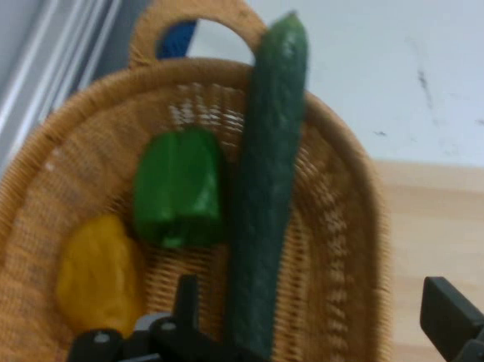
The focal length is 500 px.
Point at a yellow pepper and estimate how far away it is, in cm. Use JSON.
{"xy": [101, 275], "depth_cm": 33.4}
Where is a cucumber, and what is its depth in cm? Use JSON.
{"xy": [267, 191], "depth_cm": 31.0}
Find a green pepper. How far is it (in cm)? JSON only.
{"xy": [180, 190], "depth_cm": 33.3}
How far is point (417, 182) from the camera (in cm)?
39.7
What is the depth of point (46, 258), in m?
0.378
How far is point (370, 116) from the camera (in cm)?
43.5
